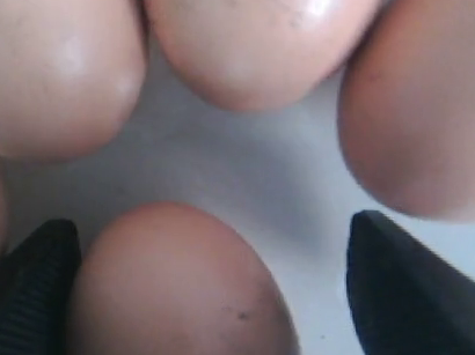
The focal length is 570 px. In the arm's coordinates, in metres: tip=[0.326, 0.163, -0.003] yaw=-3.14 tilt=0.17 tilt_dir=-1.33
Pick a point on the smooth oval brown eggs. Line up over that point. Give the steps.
Smooth oval brown eggs: pixel (180, 308)
Spot straight below the gripper: (214, 258)
Gap right in the picture: about -0.005 m
Gap up in the picture: about 0.009 m (as if seen from straight overhead; perspective puts the point's pixel below the landing spot)
Picture right, in the arm's axes = (cos(yaw), sin(yaw)) = (cos(-3.14), sin(-3.14)) = (-1.000, -0.002)
Picture up, in the arm's axes = (-sin(yaw), cos(yaw)) = (0.002, -1.000)
Move = gap right * picture right + gap up * picture up = -0.005 * (-1.000, -0.002) + 0.009 * (0.002, -1.000) = (0.005, -0.009) m
New position = tip + move = (0.326, 0.163) + (0.005, -0.009) = (0.331, 0.154) m
Length of the move = sqrt(0.005^2 + (-0.009)^2) = 0.010 m
Lined up before the move (within 0.02 m)? 0.010 < 0.02, so yes
